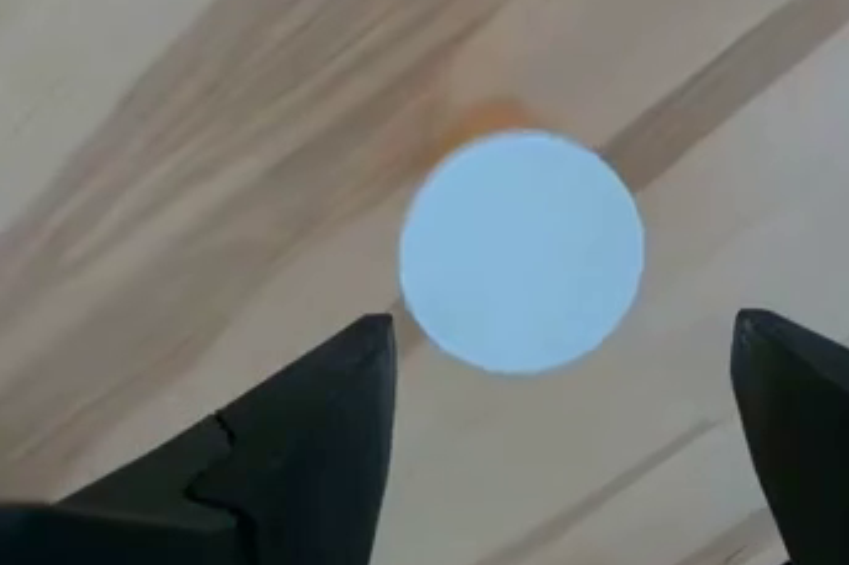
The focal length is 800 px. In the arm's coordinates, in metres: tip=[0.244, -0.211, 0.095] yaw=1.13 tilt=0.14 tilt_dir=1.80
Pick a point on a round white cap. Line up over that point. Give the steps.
Round white cap: pixel (521, 247)
Where the gripper would land: (528, 267)
Offset right in the image ≈ -0.002 m
Offset up in the image ≈ 0.004 m
Image right, in the arm's axes = (cos(yaw), sin(yaw)) = (cos(1.13), sin(1.13)) = (0.427, 0.904)
Image up, in the arm's axes = (-sin(yaw), cos(yaw)) = (-0.904, 0.427)
Move = offset right × image right + offset up × image up = -0.002 × (0.427, 0.904) + 0.004 × (-0.904, 0.427) = (-0.004, 0.000) m
Goal = tip + move = (0.244, -0.211) + (-0.004, 0.000) = (0.240, -0.211) m
Distance to move = √((-0.004)² + 0.000²) = 0.004 m
Lined up before the move (within 0.02 m)? 0.004 < 0.02, so yes
